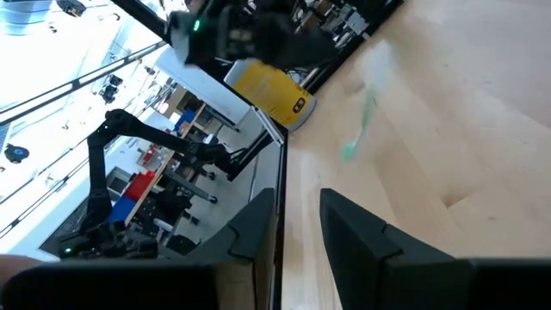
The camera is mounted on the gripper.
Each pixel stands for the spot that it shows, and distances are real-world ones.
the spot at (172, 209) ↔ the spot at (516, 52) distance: 444 centimeters
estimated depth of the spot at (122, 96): 518 centimeters
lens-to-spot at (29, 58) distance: 365 centimeters
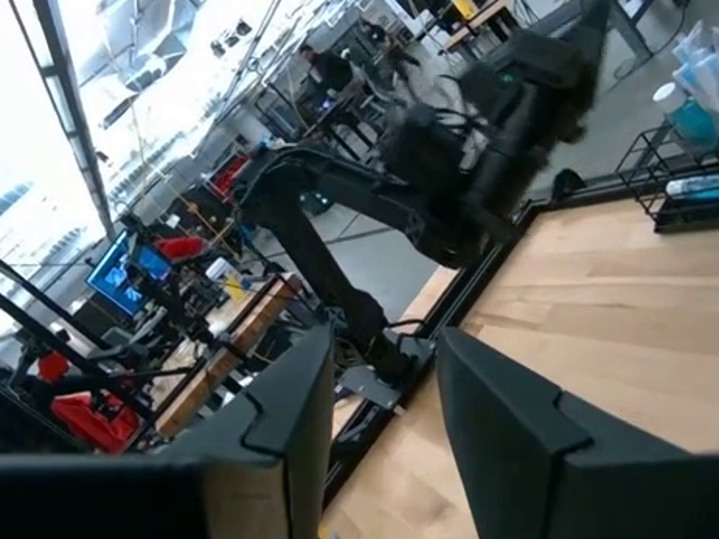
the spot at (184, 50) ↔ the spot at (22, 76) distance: 176 centimeters
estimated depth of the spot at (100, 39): 427 centimeters
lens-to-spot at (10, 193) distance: 440 centimeters
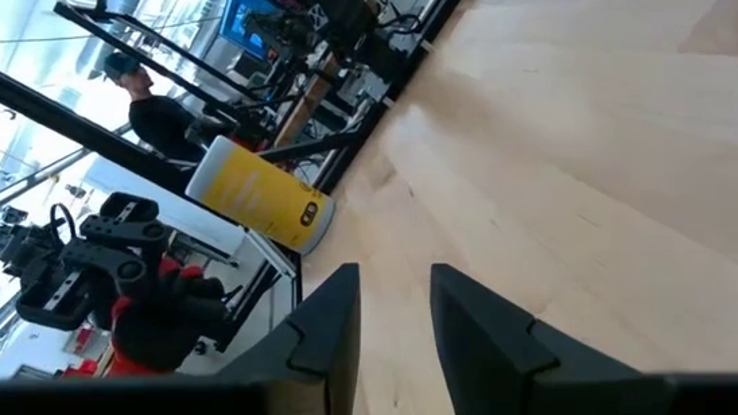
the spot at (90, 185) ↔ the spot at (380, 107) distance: 534 centimeters
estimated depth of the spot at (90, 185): 498 centimeters
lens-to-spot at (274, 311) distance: 73 centimeters
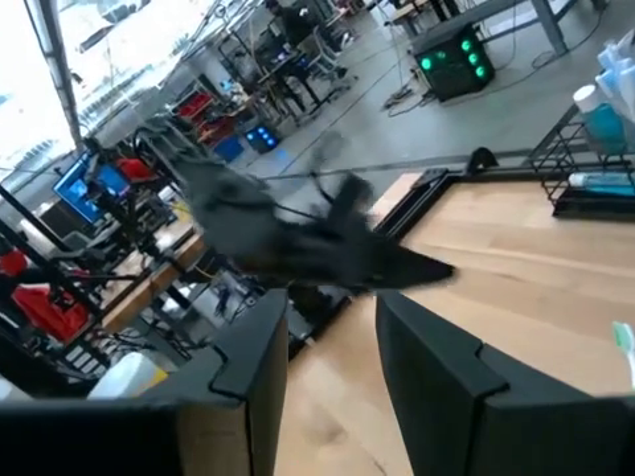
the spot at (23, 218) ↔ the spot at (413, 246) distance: 269 centimeters
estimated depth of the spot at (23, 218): 256 centimeters
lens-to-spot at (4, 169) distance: 435 centimeters
